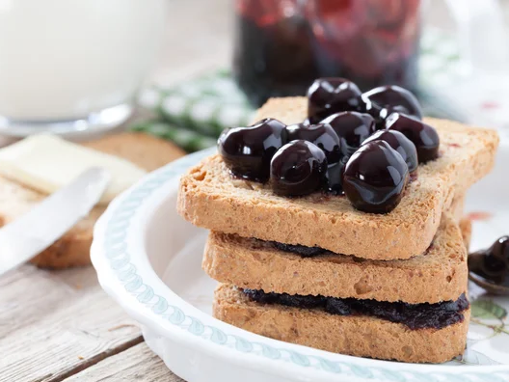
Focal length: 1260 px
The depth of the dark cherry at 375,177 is 14 in.
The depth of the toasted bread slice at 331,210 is 15 in.
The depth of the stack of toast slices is 15 in.
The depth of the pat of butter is 20 in.
